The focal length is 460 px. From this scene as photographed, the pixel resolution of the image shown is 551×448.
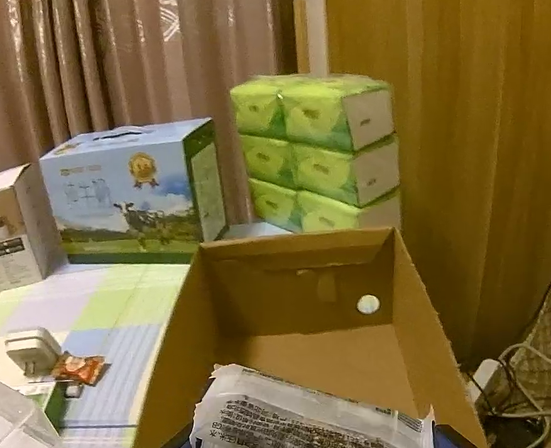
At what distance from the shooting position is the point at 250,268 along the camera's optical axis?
0.503 metres

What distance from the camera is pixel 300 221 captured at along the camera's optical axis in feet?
2.493

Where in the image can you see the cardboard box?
[421, 325]

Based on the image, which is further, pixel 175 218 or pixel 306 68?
pixel 306 68

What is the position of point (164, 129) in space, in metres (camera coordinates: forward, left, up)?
(0.712, 0.171, 0.149)

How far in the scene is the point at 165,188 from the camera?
2.238ft

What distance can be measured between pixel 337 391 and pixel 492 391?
44.8 centimetres

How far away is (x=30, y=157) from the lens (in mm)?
1606

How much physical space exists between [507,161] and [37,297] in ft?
2.793

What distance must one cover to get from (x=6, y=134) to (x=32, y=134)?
12.3cm

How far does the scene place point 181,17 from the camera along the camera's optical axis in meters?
1.402

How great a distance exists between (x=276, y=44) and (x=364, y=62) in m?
0.814

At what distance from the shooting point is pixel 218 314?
1.732 feet

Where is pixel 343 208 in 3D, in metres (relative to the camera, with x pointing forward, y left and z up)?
(0.670, -0.096, 0.023)

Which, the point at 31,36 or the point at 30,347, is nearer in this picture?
the point at 30,347

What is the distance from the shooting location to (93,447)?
0.414 metres

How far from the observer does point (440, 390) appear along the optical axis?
32.2 cm

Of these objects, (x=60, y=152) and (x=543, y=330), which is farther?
(x=543, y=330)
